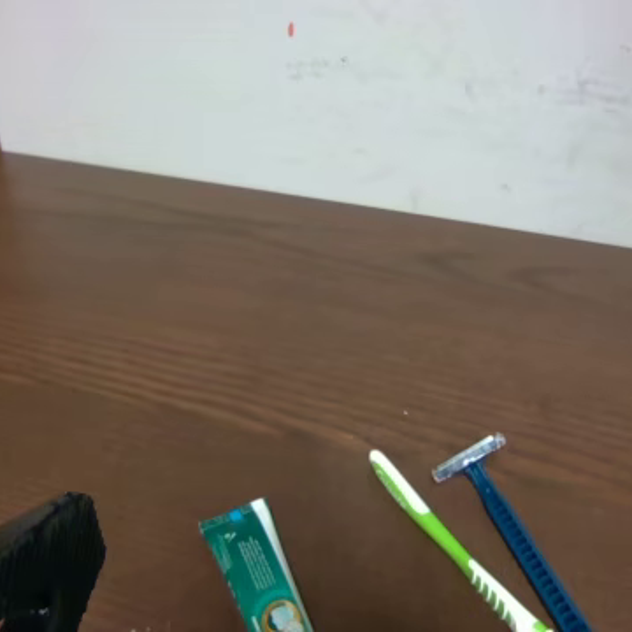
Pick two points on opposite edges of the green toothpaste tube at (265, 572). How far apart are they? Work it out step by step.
Real size ≈ 2.6 cm
Edge pixels: (229, 587), (286, 564)
Size in pixels = sqrt((286 - 229)^2 + (587 - 564)^2) = 61 px
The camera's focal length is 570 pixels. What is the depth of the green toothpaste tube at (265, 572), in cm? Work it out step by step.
Distance = focal length * real size / size in pixels = 570 * 2.6 / 61 = 24.3 cm
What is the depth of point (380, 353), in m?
0.407
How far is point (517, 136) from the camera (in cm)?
55.0
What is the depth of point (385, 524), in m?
0.288
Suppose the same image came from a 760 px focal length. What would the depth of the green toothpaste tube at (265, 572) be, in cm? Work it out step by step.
Distance = focal length * real size / size in pixels = 760 * 2.6 / 61 = 32.4 cm
